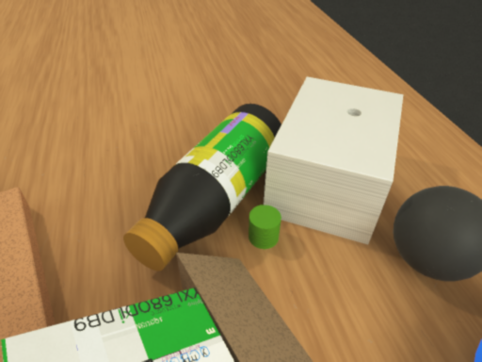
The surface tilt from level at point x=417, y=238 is 70 degrees.
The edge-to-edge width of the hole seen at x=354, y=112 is 0.4 inches.
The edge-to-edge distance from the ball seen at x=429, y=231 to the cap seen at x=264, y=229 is 2.7 inches.
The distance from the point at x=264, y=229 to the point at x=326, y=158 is 2.3 inches.
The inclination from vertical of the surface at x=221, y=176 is 51 degrees.
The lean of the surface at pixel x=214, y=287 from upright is 50 degrees.
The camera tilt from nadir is 47 degrees.
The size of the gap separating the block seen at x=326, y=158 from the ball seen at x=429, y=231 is 0.4 inches.
